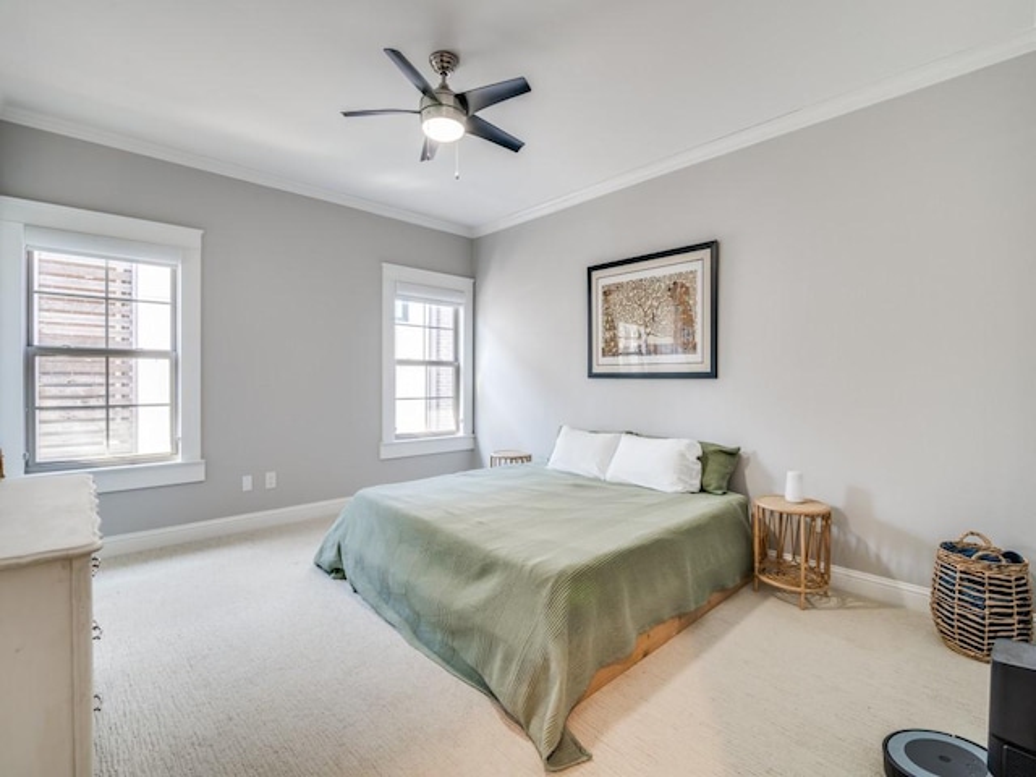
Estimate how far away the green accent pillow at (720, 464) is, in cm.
311.5
